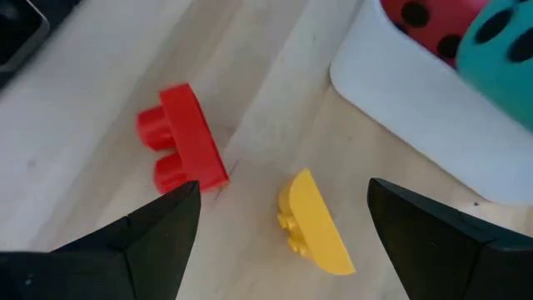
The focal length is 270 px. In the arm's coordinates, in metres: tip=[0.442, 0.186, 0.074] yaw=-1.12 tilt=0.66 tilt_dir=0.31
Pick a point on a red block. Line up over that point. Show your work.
Red block: at (179, 142)
Where the gripper would land: (268, 208)
Gap right in the picture: about -0.054 m
Gap up in the picture: about 0.033 m
Picture right, in the arm's axes = (cos(yaw), sin(yaw)) = (cos(-1.12), sin(-1.12)) = (0.436, -0.900)
Picture up, in the arm's axes = (-sin(yaw), cos(yaw)) = (0.900, 0.436)
Move = gap right * picture right + gap up * picture up = -0.054 * (0.436, -0.900) + 0.033 * (0.900, 0.436) = (0.006, 0.063) m
Target = tip + move = (0.442, 0.186) + (0.006, 0.063) = (0.448, 0.249) m
Length of the move = sqrt(0.006^2 + 0.063^2) = 0.063 m
Already lined up (within 0.02 m)? 0.063 >= 0.02, so no
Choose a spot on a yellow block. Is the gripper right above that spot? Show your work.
Yellow block: at (312, 224)
Where the gripper would land: (268, 208)
Gap right in the picture: about 0.022 m
Gap up in the picture: about -0.010 m
Picture right, in the arm's axes = (cos(yaw), sin(yaw)) = (cos(-1.12), sin(-1.12)) = (0.436, -0.900)
Picture up, in the arm's axes = (-sin(yaw), cos(yaw)) = (0.900, 0.436)
Move = gap right * picture right + gap up * picture up = 0.022 * (0.436, -0.900) + (-0.010) * (0.900, 0.436) = (0.001, -0.024) m
Target = tip + move = (0.442, 0.186) + (0.001, -0.024) = (0.443, 0.162) m
Length of the move = sqrt(0.001^2 + (-0.024)^2) = 0.024 m
Lined up (within 0.02 m)? 0.024 >= 0.02, so no
